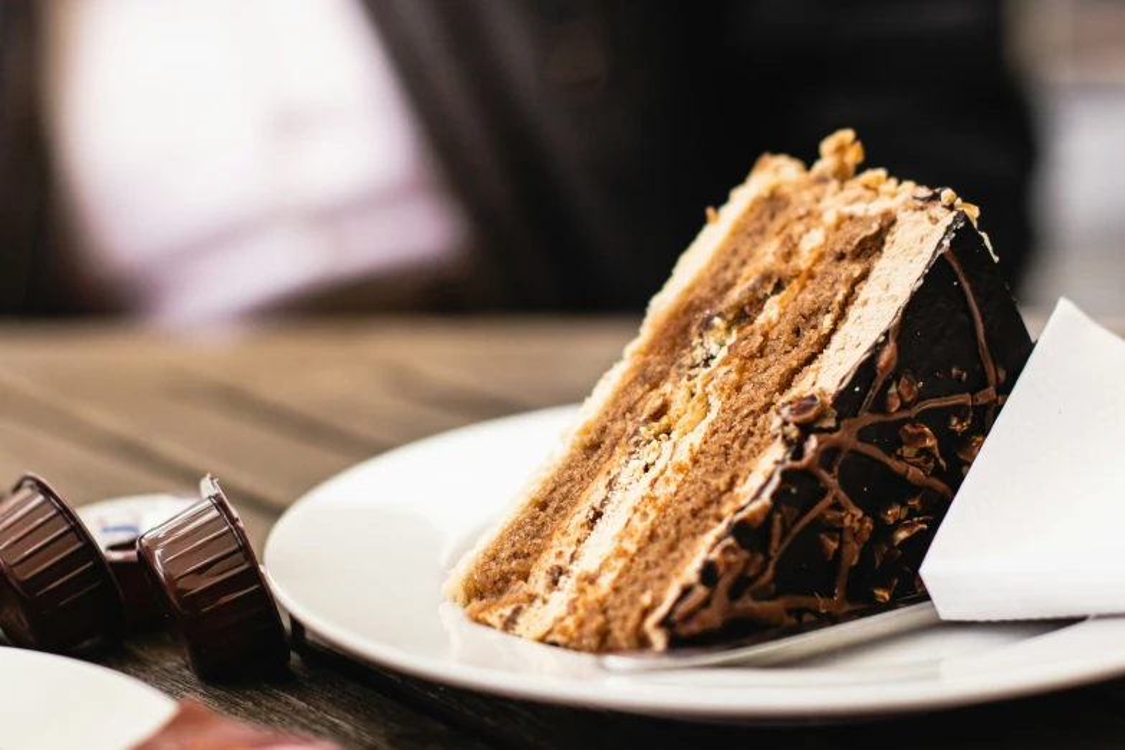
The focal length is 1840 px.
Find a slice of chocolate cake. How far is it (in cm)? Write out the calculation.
Pixel: (766, 424)
Endpoints: (542, 640), (973, 221)
Apparent span = √((973 - 542)² + (640 - 221)²) = 601 px
True span ≈ 11.0 cm
Distance = focal length × true span / apparent span = 1840 × 11.0 / 601 = 33.7 cm
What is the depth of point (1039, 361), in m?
0.335
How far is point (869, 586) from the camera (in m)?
0.322
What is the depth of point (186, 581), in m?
0.305
